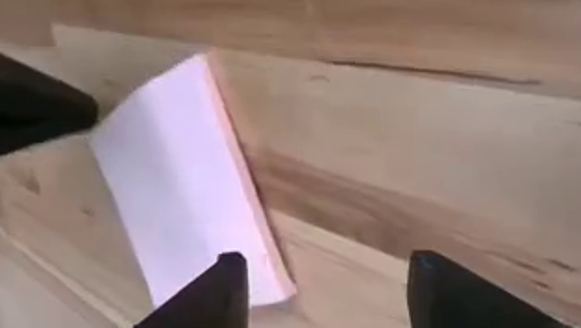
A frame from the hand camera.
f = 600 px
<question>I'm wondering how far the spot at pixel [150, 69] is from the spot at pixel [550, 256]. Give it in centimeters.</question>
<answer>around 14.0 cm</answer>
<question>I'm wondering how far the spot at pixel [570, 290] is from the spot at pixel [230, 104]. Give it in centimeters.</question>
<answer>around 10.5 cm</answer>
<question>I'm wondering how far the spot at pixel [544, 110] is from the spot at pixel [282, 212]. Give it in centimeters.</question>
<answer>around 8.3 cm</answer>
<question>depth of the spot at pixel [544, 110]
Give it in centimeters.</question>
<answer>around 11.5 cm</answer>
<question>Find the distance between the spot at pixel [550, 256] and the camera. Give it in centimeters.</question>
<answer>around 12.1 cm</answer>
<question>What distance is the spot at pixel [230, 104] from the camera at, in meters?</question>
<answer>around 0.180 m</answer>
